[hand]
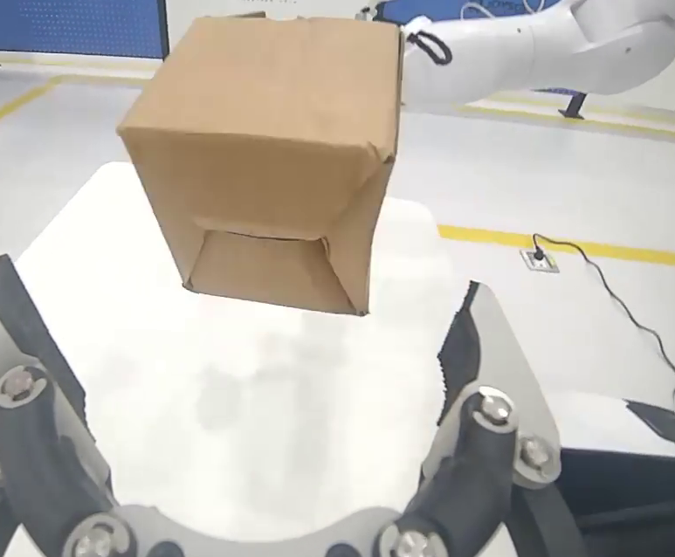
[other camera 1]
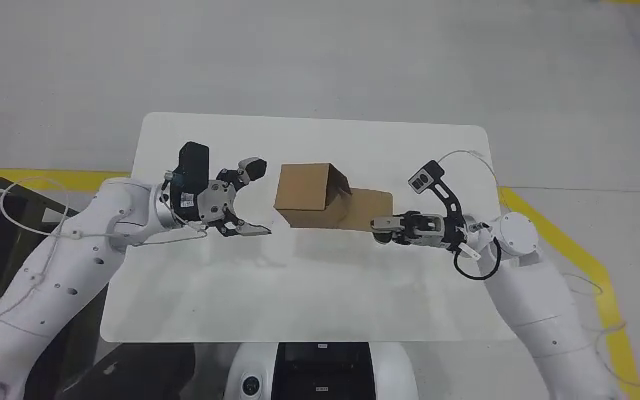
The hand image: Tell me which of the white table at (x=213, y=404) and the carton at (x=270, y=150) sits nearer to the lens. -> carton
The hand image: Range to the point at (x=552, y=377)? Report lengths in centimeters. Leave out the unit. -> 135.0
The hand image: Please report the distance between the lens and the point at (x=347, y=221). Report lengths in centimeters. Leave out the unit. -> 13.6
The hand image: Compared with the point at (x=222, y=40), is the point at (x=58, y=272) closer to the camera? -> no
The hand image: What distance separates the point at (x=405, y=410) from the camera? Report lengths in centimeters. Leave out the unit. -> 44.2
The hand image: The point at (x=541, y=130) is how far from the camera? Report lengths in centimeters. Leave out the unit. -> 289.9
